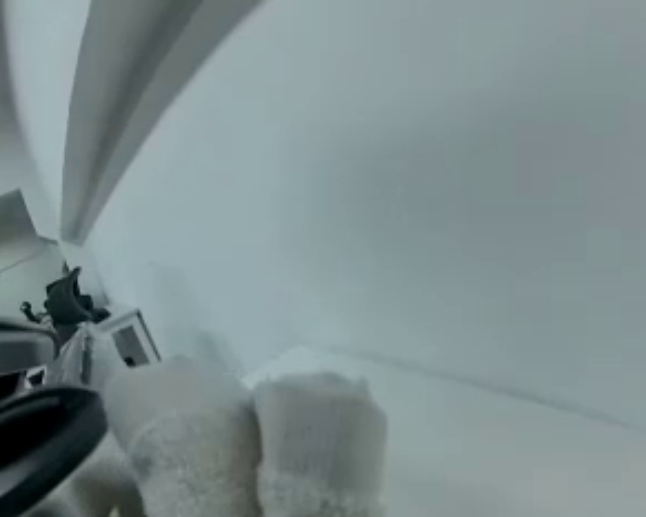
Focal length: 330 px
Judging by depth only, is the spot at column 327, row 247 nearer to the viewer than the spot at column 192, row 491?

No.

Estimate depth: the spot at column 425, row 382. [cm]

41.6 cm.

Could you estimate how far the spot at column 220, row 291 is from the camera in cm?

87.4 cm.

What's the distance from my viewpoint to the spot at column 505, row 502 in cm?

22.0 cm.

